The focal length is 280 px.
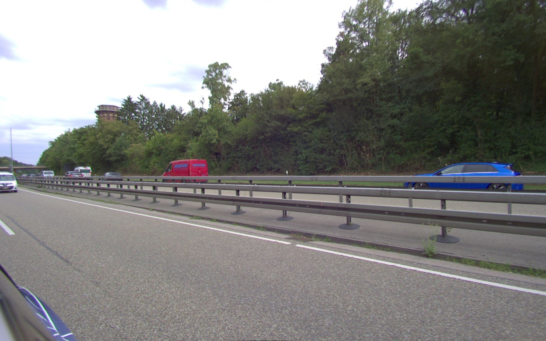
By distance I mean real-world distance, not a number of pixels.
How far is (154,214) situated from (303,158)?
756 inches

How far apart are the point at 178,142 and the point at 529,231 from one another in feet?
153

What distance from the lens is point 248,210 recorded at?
9790mm

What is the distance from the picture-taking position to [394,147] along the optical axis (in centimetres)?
2580

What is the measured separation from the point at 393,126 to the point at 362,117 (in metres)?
3.44

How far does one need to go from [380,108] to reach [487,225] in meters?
21.5

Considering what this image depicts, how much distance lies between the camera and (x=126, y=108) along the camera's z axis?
71.8 meters

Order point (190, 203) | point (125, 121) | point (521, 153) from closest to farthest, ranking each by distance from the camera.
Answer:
1. point (190, 203)
2. point (521, 153)
3. point (125, 121)

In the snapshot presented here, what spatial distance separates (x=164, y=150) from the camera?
156ft

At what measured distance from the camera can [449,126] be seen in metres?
20.7

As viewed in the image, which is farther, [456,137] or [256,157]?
[256,157]

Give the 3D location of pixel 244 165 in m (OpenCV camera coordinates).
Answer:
(-2.85, -0.50, 33.74)

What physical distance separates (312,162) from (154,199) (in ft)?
54.9

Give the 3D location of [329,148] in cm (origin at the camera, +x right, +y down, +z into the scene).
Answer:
(556, -189, 2585)

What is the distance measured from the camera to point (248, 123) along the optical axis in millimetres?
34695

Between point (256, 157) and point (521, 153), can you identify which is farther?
point (256, 157)

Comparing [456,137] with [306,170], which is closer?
[456,137]

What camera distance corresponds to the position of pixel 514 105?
17.7 m

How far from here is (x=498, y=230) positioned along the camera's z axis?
189 inches

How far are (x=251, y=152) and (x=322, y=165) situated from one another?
957 centimetres

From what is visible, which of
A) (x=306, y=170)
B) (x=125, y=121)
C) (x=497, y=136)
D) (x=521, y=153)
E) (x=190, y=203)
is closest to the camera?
(x=190, y=203)

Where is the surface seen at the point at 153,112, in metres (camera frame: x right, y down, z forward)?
(-31.26, -15.06, 76.74)

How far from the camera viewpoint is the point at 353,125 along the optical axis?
25045mm
